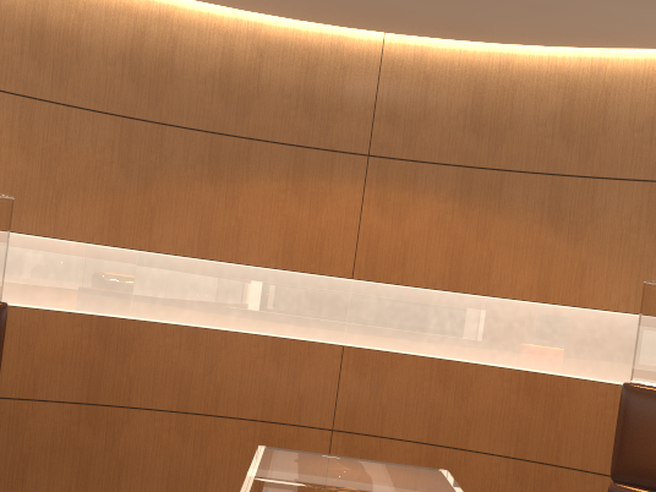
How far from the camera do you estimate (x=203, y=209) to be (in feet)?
21.1

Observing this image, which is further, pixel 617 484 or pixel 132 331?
pixel 132 331

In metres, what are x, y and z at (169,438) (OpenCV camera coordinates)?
(-0.94, 1.14, 6.35)

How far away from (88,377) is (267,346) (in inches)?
42.0

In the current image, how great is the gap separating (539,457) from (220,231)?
2.28 meters

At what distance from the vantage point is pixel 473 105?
21.4 ft

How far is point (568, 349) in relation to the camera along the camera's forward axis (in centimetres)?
623

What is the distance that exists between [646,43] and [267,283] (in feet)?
8.26

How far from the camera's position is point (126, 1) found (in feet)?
20.6

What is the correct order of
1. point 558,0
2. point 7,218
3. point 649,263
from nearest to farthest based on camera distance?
point 7,218 → point 558,0 → point 649,263

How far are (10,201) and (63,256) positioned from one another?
1038mm

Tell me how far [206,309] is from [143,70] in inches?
56.1

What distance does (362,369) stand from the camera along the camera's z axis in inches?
256

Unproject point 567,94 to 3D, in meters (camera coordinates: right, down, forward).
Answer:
(1.38, -0.87, 6.38)

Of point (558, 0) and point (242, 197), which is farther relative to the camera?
point (242, 197)

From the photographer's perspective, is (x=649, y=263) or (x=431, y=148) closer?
(x=649, y=263)

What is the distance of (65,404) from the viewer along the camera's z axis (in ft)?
20.1

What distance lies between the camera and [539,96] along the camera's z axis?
643 cm

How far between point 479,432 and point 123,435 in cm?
209

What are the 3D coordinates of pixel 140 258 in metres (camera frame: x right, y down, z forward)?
(-1.09, 0.08, 6.31)

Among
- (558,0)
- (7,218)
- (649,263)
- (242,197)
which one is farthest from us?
(242,197)

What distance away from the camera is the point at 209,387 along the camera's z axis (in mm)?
6415

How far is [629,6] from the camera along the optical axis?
5406mm
